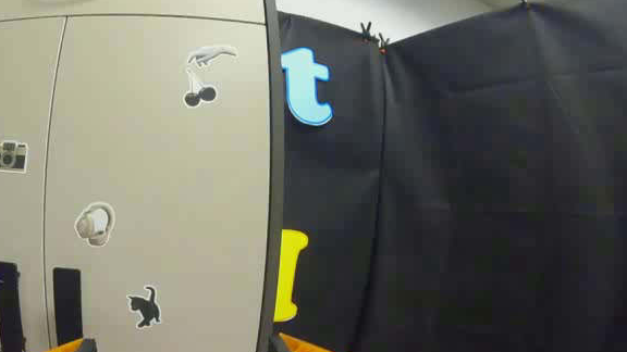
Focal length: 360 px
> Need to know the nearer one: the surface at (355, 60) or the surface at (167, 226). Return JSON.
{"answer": "surface at (167, 226)"}
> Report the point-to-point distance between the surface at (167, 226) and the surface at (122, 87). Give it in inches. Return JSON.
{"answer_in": 7.7}
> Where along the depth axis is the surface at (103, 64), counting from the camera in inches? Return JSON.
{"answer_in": 13.5}
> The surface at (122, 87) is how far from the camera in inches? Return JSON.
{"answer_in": 13.7}
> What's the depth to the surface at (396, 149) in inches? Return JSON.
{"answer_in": 41.5}
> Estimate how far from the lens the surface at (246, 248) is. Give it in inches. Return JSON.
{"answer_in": 15.6}
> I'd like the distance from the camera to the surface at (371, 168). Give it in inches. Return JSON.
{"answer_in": 40.7}
